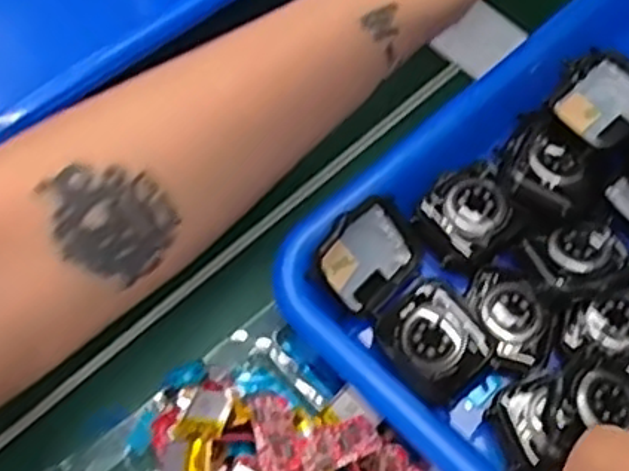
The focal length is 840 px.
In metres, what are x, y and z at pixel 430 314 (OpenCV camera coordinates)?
(0.044, 0.030, 0.312)

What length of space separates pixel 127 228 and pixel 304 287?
0.224 feet

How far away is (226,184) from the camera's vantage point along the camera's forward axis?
12.09 inches

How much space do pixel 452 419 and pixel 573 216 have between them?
93 mm

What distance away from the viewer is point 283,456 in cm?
29.0

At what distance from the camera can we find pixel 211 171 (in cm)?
30.2

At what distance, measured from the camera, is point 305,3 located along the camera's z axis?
0.33 metres

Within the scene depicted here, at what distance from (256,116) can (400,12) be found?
70 millimetres

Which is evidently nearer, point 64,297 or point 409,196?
point 64,297

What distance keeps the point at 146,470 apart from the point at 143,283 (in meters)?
0.07

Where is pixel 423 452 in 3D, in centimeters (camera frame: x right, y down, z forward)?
(4.0, 7.9, 30.3)

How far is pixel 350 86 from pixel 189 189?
0.256 feet

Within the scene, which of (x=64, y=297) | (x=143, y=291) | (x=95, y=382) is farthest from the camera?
(x=95, y=382)

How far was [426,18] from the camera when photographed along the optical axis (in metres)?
0.33

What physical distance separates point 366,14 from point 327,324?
4.65 inches

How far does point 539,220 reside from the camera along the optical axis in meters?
0.33

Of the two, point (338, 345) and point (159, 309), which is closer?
point (338, 345)

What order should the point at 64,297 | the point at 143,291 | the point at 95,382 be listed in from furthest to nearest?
the point at 95,382 > the point at 143,291 > the point at 64,297

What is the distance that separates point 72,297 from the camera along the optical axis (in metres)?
0.29

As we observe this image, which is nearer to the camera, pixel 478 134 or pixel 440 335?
pixel 440 335

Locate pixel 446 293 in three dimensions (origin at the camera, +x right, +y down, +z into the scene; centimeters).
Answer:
(5.0, 2.2, 31.5)

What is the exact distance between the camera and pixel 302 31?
31.5 cm

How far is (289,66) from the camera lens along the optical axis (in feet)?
1.02
